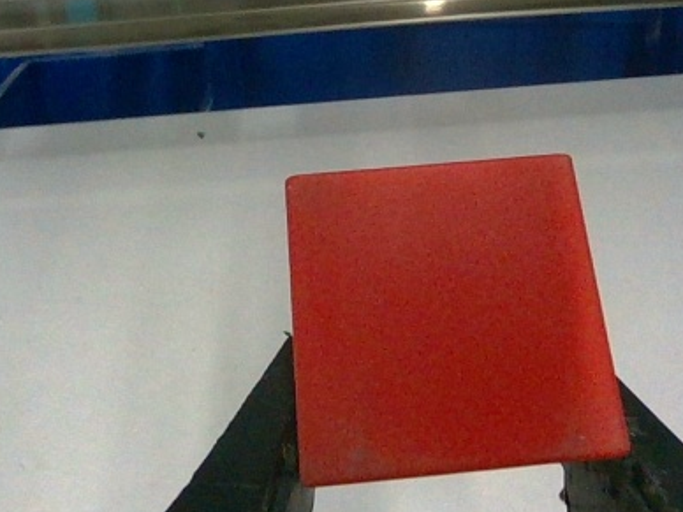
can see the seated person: N.
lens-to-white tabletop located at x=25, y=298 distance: 395 millimeters.
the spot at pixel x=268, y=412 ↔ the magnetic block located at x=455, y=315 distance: 22 millimeters.
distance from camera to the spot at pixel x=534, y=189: 78 millimeters.
